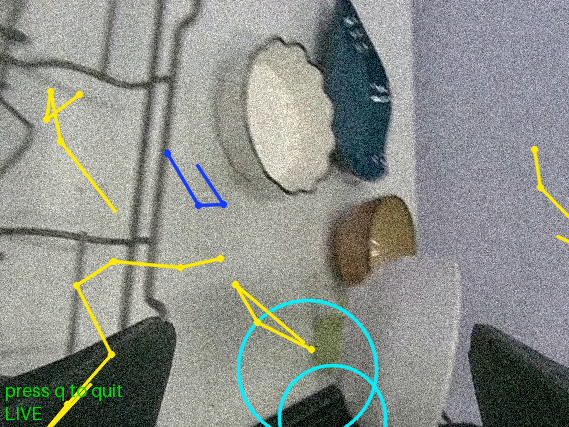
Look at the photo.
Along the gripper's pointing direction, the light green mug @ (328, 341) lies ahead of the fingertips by 8.9 in.
